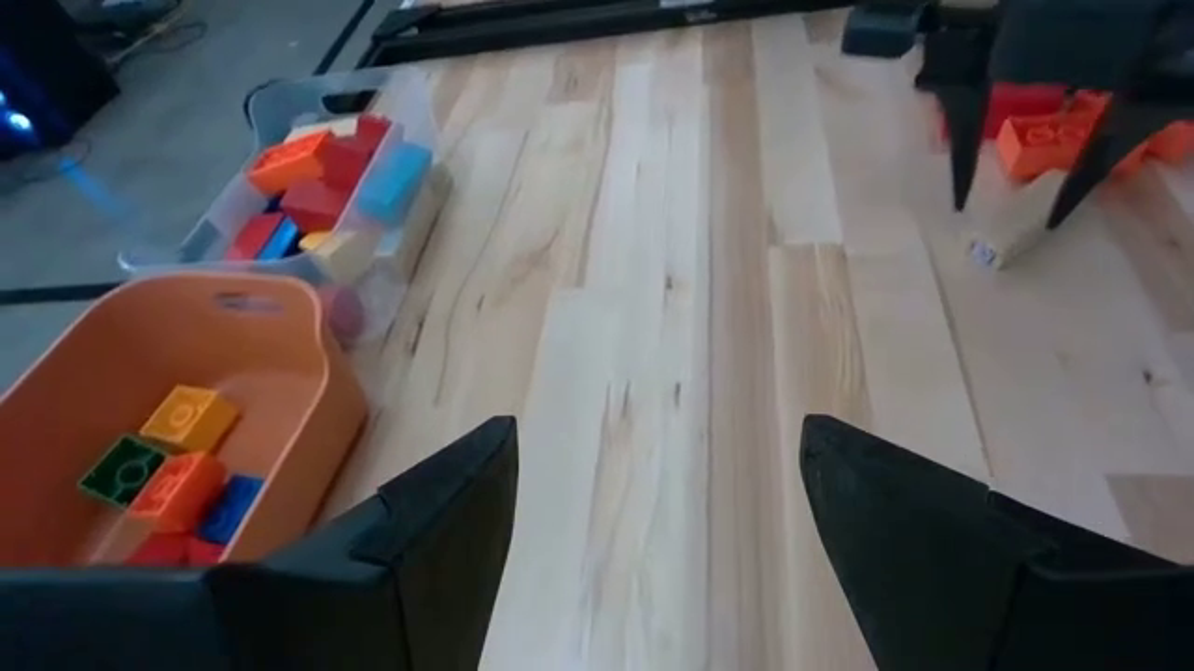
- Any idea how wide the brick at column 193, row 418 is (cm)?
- 3.8 cm
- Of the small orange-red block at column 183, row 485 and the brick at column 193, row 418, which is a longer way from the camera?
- the brick
